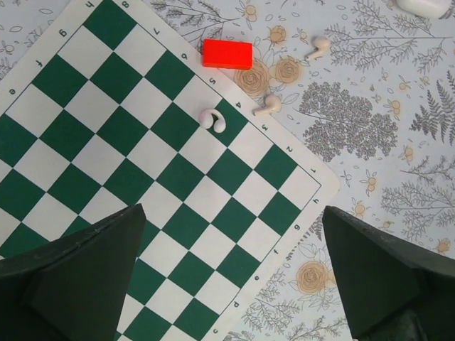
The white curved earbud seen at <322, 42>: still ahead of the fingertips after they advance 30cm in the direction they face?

no

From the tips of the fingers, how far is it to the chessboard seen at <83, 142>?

21.8cm

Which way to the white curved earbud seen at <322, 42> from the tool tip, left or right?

right

